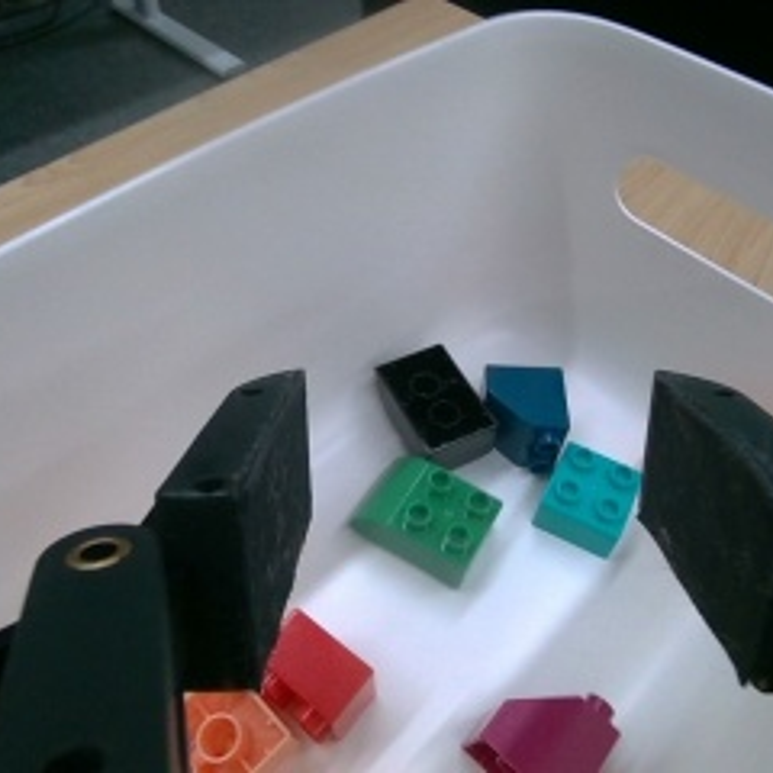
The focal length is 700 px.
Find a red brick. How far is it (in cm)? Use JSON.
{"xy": [320, 677], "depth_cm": 20.5}
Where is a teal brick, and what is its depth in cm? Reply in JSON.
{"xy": [587, 497], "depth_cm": 26.2}
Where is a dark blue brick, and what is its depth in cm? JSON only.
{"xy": [529, 400], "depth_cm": 27.1}
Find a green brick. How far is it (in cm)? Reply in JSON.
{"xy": [429, 520], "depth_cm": 24.9}
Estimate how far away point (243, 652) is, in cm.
7.6
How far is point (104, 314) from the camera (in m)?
0.18
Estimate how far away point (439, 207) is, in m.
0.26
